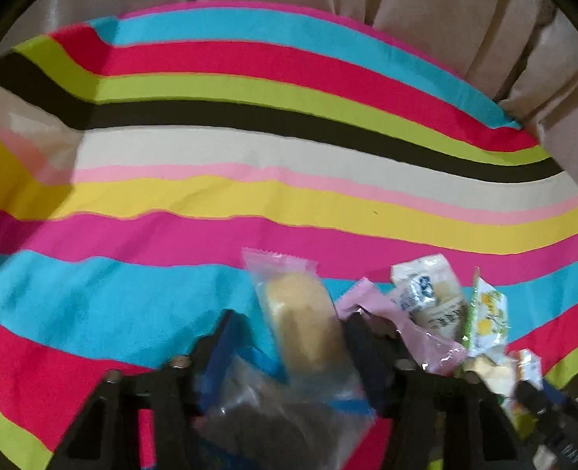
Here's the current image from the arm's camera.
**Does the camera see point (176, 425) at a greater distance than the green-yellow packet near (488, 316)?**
No

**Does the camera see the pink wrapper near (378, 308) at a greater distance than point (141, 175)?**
No

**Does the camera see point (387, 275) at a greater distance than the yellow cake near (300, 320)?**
Yes

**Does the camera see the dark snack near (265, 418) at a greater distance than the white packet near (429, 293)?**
No

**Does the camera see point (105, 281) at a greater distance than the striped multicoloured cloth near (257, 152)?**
No

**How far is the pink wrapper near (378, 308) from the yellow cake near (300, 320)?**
4.5cm

